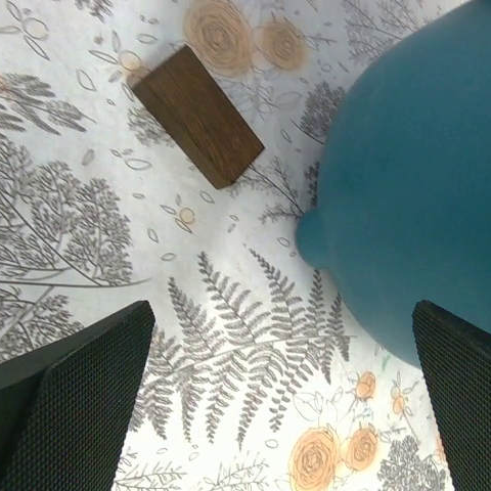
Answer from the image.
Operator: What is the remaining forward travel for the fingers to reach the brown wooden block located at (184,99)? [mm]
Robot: 92 mm.
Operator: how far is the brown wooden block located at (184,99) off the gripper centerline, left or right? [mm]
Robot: 44 mm left.
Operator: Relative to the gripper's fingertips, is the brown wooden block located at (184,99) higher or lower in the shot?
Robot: Higher.
